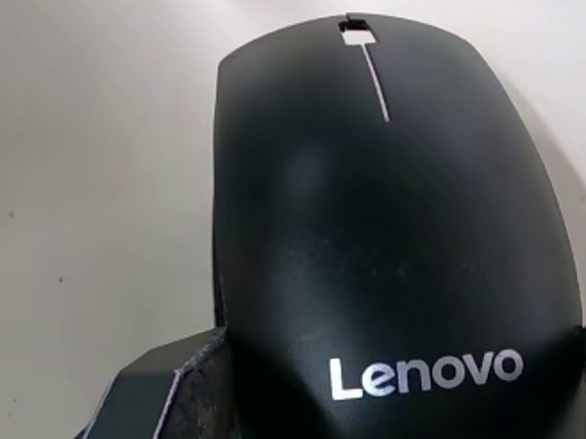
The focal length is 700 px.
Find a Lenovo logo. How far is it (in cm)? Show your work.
Position in the image: (383, 381)
Edge pixels: (331, 379), (522, 369)
Size in pixels = sqrt((522 - 331)^2 + (379 - 369)^2) = 191 px
Actual size ≈ 2.7 cm
Distance = focal length * actual size / size in pixels = 700 * 2.7 / 191 = 9.9 cm
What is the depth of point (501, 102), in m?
0.15
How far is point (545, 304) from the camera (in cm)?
10.7
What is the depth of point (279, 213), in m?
0.11
